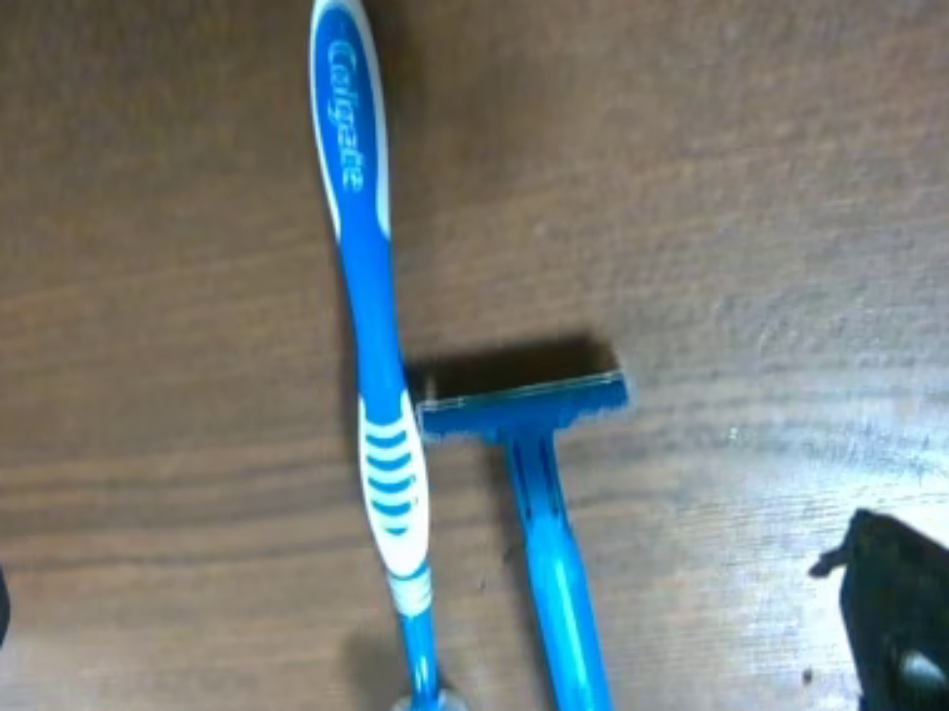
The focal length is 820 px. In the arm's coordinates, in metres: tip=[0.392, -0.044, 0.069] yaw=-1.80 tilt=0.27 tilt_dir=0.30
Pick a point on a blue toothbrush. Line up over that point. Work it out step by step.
Blue toothbrush: pixel (344, 78)
Where the gripper would land: (442, 372)
Gap right in the image ≈ -0.018 m
Gap up in the image ≈ 0.058 m
Image right, in the arm's axes = (cos(yaw), sin(yaw)) = (cos(-1.80), sin(-1.80)) = (-0.227, -0.974)
Image up, in the arm's axes = (-sin(yaw), cos(yaw)) = (0.974, -0.227)
Move = gap right × image right + gap up × image up = -0.018 × (-0.227, -0.974) + 0.058 × (0.974, -0.227) = (0.061, 0.004) m
Goal = tip + move = (0.392, -0.044) + (0.061, 0.004) = (0.453, -0.040) m
Distance to move = √(0.061² + 0.004²) = 0.061 m
Already lined up (within 0.02 m)? 0.061 ≥ 0.02, so no
